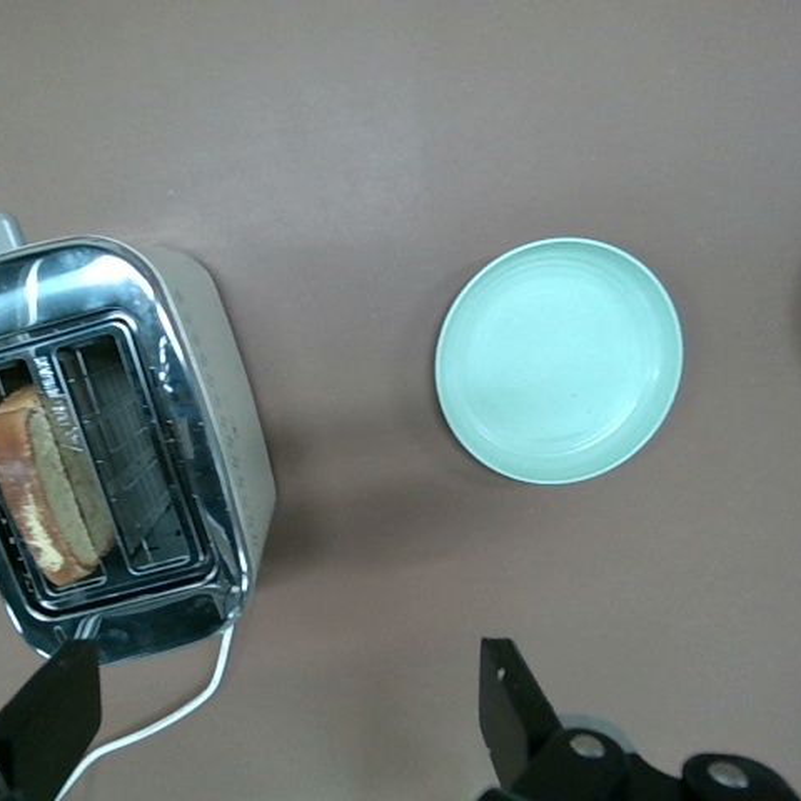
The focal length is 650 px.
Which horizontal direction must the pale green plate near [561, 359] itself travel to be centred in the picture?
Left.
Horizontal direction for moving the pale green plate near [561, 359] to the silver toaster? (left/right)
Left.
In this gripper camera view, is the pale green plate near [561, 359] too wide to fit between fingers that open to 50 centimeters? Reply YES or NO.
NO.
